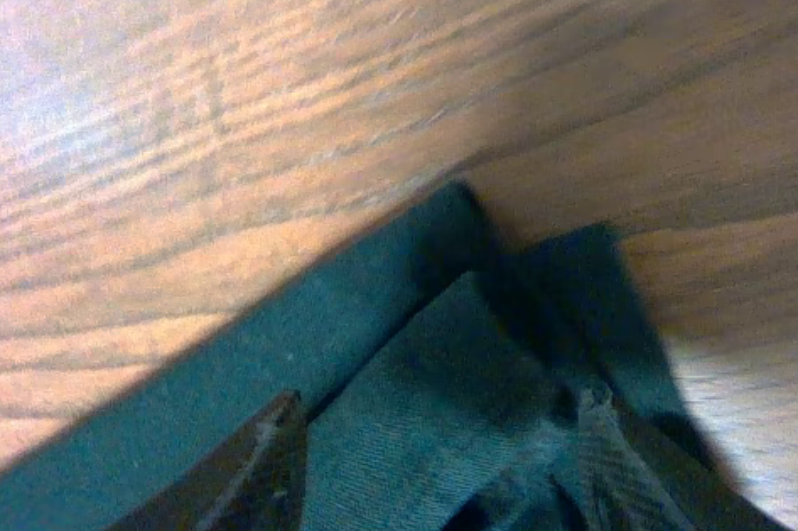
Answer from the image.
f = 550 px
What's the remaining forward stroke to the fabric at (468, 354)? That'd be 4.3 cm.
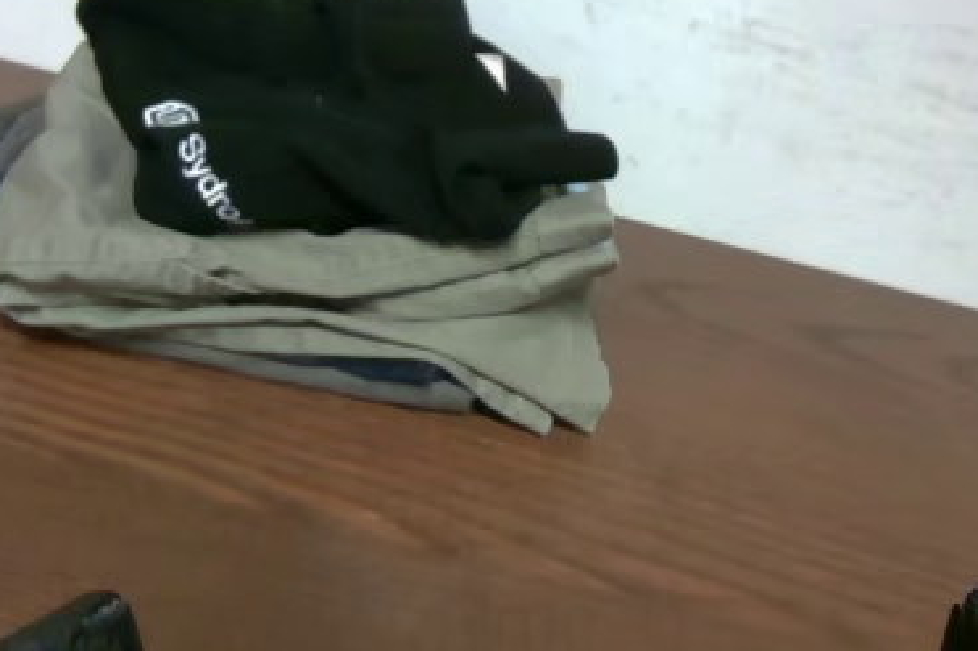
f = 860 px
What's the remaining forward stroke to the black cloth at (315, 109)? That'd be 31.1 cm.
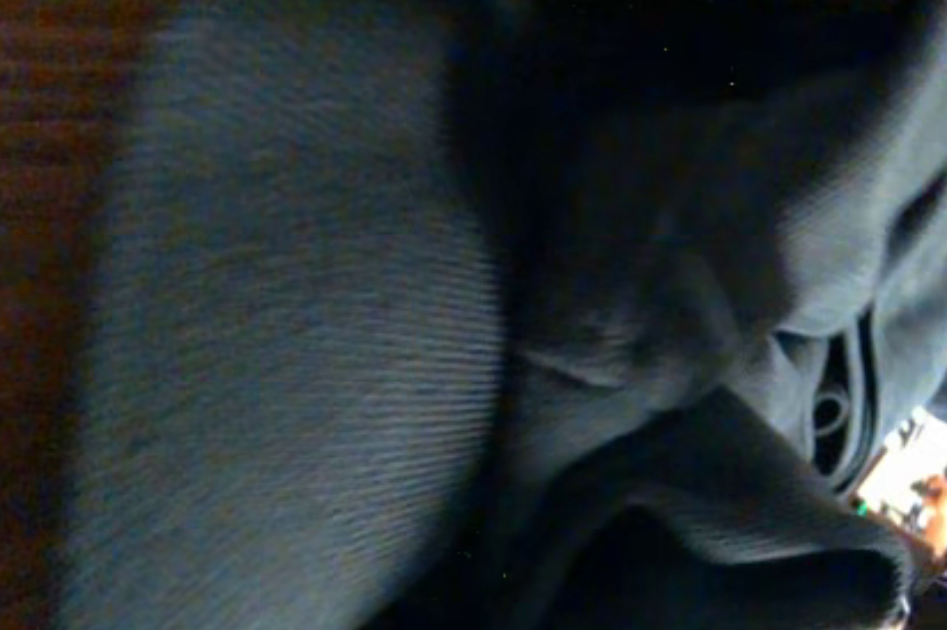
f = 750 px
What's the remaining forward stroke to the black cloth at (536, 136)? That'd be 3.2 cm.
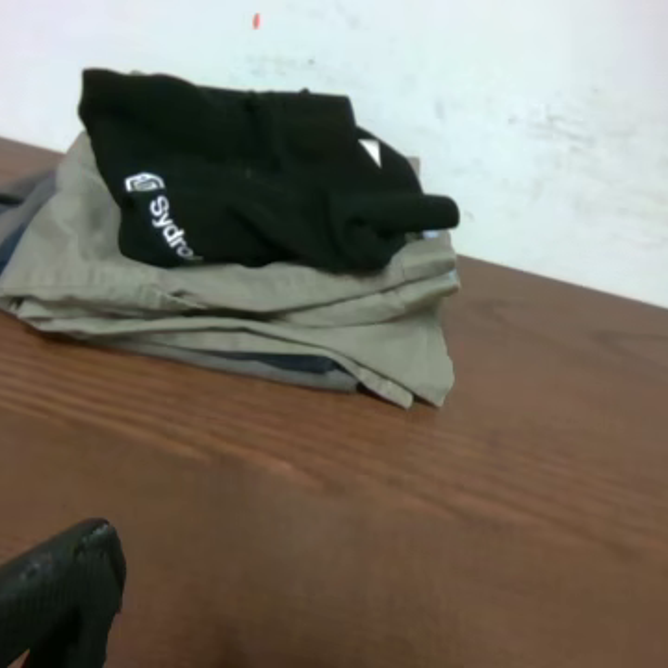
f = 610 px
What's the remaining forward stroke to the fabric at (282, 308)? That'd be 26.2 cm.
